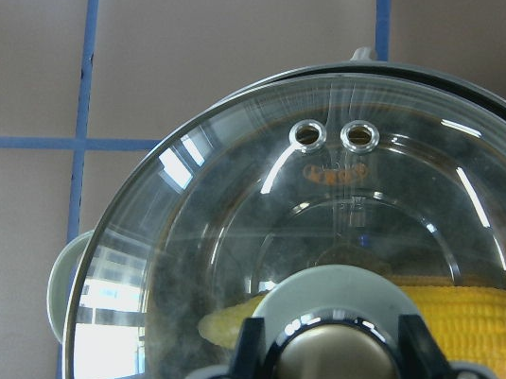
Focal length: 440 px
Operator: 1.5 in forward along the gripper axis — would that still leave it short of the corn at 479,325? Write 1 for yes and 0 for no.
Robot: 1
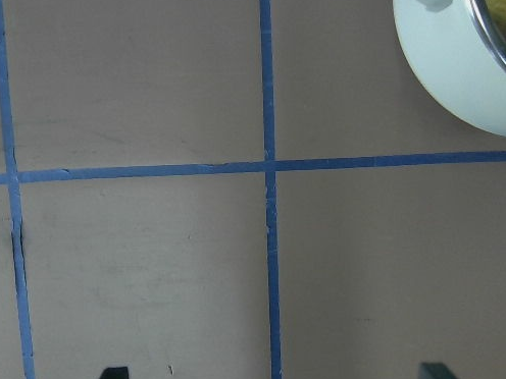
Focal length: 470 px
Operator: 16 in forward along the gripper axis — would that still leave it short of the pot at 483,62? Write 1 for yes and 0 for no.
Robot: 0
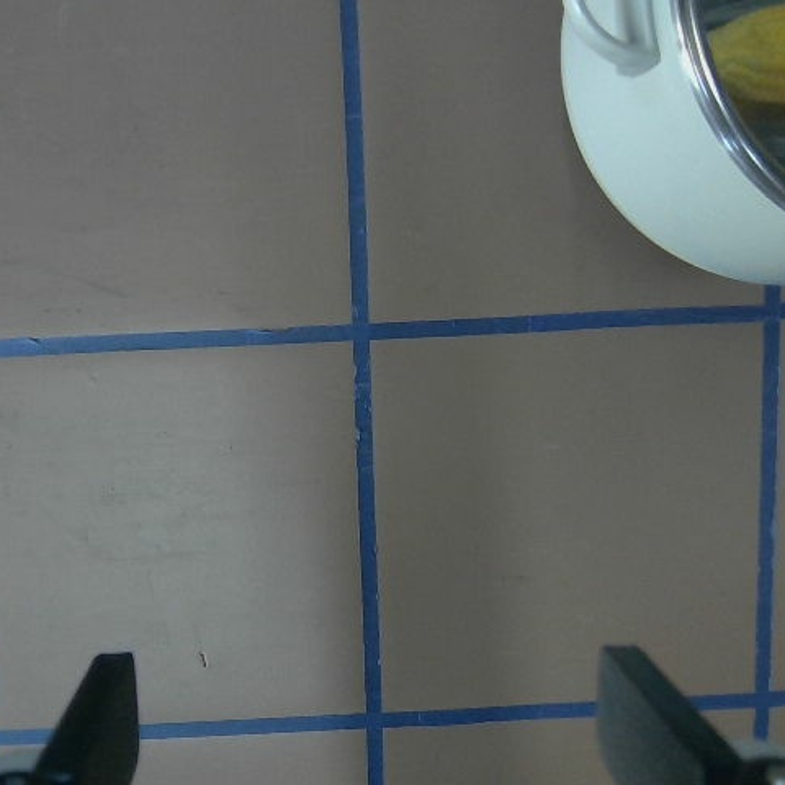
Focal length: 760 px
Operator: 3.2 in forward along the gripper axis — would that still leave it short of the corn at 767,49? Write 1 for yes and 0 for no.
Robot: 1
